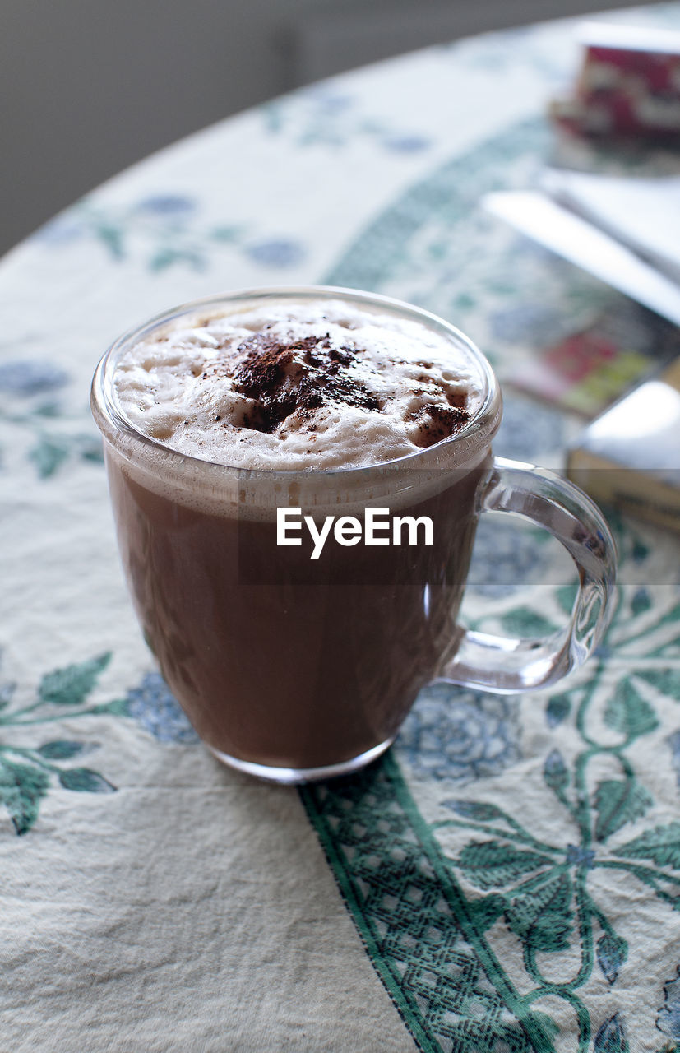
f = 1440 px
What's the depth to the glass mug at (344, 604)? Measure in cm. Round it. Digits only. 31
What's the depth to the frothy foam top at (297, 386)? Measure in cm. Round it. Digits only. 31
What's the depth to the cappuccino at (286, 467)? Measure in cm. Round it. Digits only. 30
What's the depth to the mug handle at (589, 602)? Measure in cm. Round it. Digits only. 33
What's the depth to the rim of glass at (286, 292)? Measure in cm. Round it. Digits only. 36
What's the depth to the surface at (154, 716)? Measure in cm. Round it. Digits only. 36
